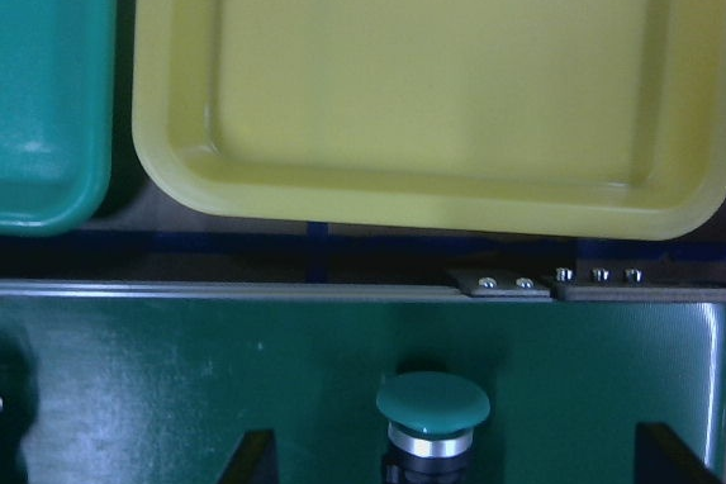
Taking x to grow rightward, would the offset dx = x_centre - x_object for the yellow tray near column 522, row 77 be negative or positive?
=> negative
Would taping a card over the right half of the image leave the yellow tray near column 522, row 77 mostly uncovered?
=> no
